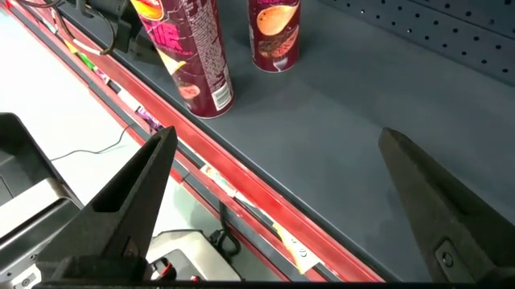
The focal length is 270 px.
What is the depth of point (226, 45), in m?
0.395
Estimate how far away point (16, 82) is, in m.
1.563
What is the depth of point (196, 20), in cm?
21.0
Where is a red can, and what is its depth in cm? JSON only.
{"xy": [181, 24], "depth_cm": 20.6}
